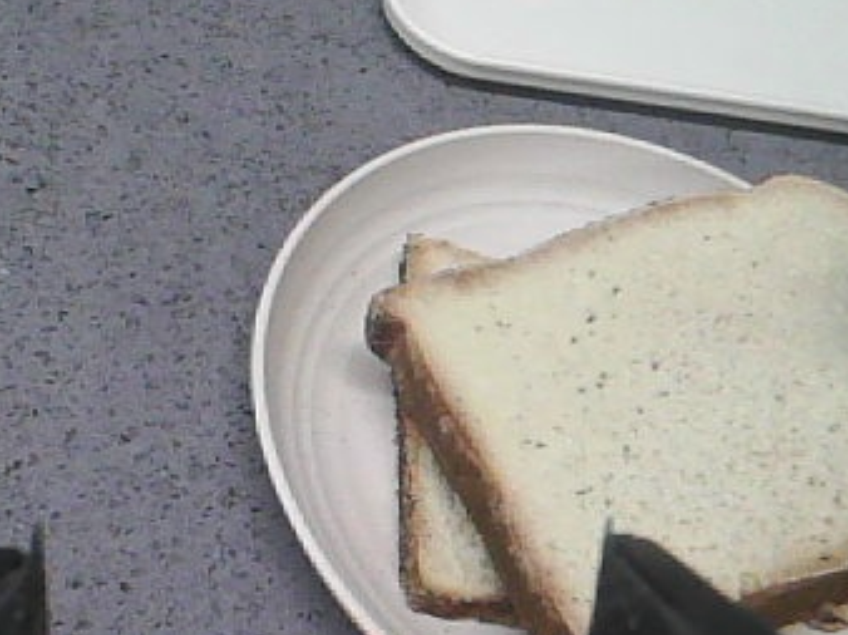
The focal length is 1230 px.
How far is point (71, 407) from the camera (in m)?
0.31
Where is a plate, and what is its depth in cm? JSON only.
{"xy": [498, 189], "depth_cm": 37.0}
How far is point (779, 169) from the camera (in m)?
0.42
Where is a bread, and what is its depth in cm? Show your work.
Position in the image: (676, 375)
Edges: (629, 215), (785, 620)
Span in the image = √((785 − 629)² + (620 − 215)²) = 434 px
Actual span ≈ 10.4 cm
Depth = focal length × actual span ÷ span in the image = 1230 × 10.4 ÷ 434 = 29.5 cm
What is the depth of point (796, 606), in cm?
28.3
